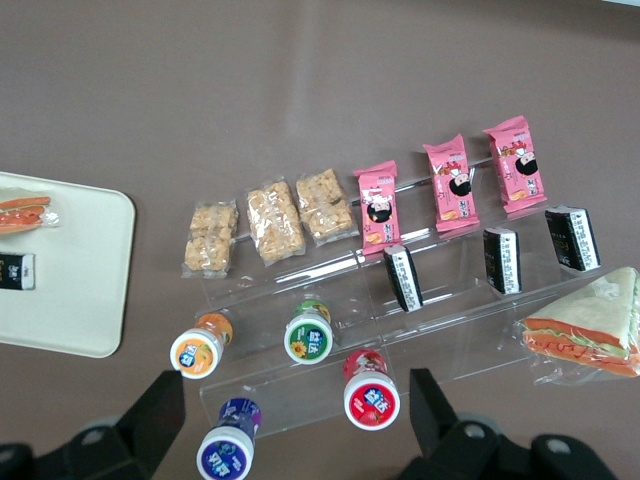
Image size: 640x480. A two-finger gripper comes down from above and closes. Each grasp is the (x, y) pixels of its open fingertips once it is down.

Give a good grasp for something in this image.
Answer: [[179, 324], [227, 365]]

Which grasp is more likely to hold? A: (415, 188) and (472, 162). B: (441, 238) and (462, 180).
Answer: A

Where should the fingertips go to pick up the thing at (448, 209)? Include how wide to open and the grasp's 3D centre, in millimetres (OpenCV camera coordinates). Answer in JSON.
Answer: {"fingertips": [[422, 210], [471, 180]], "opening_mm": 82, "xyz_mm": [174, -64, 548]}

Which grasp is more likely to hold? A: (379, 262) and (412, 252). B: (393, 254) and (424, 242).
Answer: A

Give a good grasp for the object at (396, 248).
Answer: [[383, 281], [420, 270]]

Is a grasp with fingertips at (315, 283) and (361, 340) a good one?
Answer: No

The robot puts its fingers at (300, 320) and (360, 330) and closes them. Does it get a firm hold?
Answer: No

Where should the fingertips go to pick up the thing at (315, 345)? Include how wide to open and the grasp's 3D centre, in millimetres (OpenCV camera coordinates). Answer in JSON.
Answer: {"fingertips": [[278, 327], [340, 336]], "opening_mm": 75, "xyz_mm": [-18, 110, 464]}

